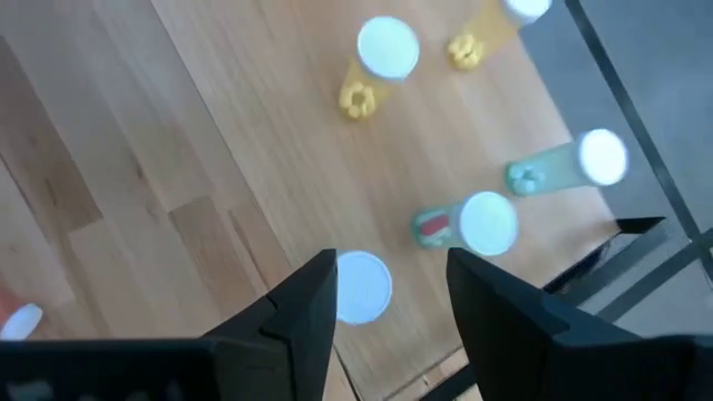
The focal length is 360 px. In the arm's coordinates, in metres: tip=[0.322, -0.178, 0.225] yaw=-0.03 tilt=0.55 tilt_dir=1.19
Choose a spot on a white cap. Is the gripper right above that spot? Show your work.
White cap: pixel (387, 42)
Spot straight below the gripper: (348, 259)
Error right in the image ≈ 0.004 m
Error up in the image ≈ 0.087 m
Image right, in the arm's axes = (cos(yaw), sin(yaw)) = (cos(-0.03), sin(-0.03)) = (1.000, -0.030)
Image up, in the arm's axes = (-sin(yaw), cos(yaw)) = (0.030, 1.000)
Move = error right × image right + error up × image up = 0.004 × (1.000, -0.030) + 0.087 × (0.030, 1.000) = (0.007, 0.087) m
Target = tip + move = (0.322, -0.178) + (0.007, 0.087) = (0.329, -0.091) m
Distance to move = √(0.007² + 0.087²) = 0.087 m
Lined up (within 0.02 m)? 0.087 ≥ 0.02, so no
